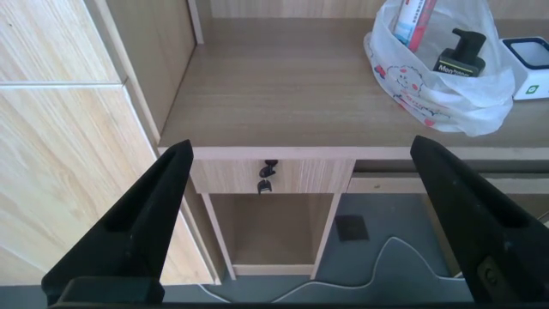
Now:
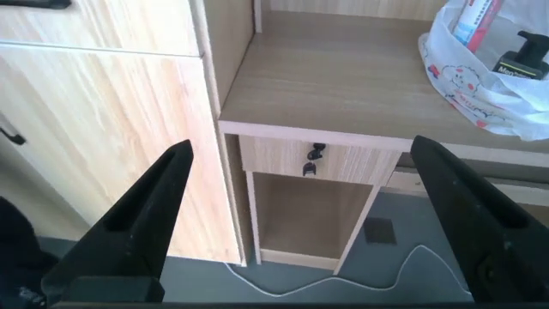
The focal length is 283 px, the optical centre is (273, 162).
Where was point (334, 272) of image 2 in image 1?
[311, 277]
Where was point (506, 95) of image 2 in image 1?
[448, 94]
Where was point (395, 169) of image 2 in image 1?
[353, 176]
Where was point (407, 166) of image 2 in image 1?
[365, 171]
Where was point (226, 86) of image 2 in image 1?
[165, 107]
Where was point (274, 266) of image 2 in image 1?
[250, 279]
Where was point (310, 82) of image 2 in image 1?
[256, 94]
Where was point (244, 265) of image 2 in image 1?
[219, 283]
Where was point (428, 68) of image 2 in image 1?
[374, 68]
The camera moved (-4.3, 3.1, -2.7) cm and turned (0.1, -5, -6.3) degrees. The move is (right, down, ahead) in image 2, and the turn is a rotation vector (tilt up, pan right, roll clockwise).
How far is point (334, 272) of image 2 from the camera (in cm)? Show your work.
Same point in image 1: (311, 277)
Lens distortion: small
Corrected for the turn = (311, 277) rotated by (-0.1, 5, 6.3) degrees = (323, 284)
Disparity in y = 284 - 272 = 12 px
Pixels from centre = 284 - 162 = 122 px
Depth = (focal length * move down - pixels from centre * move ahead) / disparity = (283 * 3.1 - 122 * (-2.7)) / 12 = (877.3 - (-329.4)) / 12 = 1206.7 / 12 = 100.6 cm
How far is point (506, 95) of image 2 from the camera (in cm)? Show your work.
Same point in image 1: (448, 94)
Lens distortion: small
Corrected for the turn = (448, 94) rotated by (-0.1, 5, 6.3) degrees = (491, 113)
Disparity in y = 113 - 95 = 18 px
Pixels from centre = 113 - 162 = -49 px
Depth = (focal length * move down - pixels from centre * move ahead) / disparity = (283 * 3.1 - (-49) * (-2.7)) / 18 = (877.3 - 132.3) / 18 = 745 / 18 = 41.4 cm
